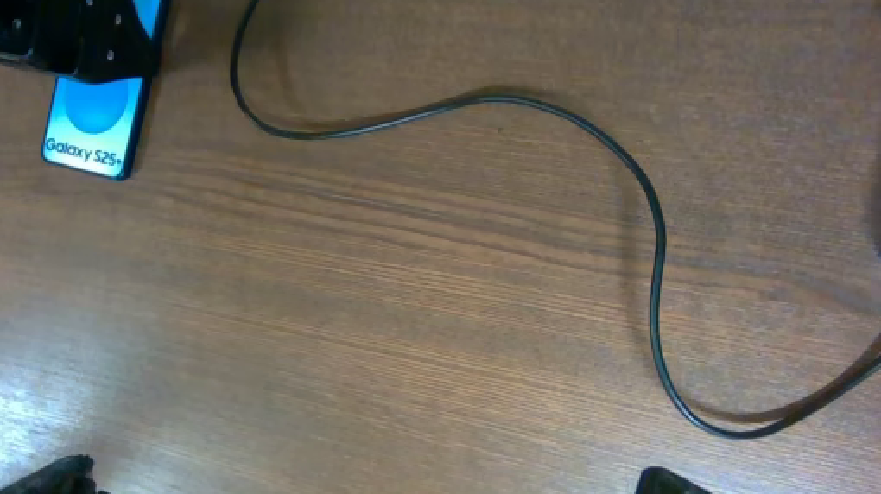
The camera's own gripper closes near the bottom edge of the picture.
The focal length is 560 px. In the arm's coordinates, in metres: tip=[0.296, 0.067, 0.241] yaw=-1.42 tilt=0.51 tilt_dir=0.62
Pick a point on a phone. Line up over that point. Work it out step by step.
Phone: at (94, 120)
Going straight down, the gripper lands at: (471, 353)
Gap right in the picture ≈ -0.263 m
Gap up in the picture ≈ 0.158 m
Picture right, in the arm's axes = (cos(yaw), sin(yaw)) = (cos(-1.42), sin(-1.42)) = (0.150, -0.989)
Picture up, in the arm's axes = (-sin(yaw), cos(yaw)) = (0.989, 0.150)
Move = gap right · picture right + gap up · picture up = -0.263 · (0.150, -0.989) + 0.158 · (0.989, 0.150) = (0.117, 0.284) m
Target = tip + move = (0.296, 0.067) + (0.117, 0.284) = (0.413, 0.351) m
Distance to move = √(0.117² + 0.284²) = 0.307 m
Already lined up (within 0.02 m)? 0.307 ≥ 0.02, so no
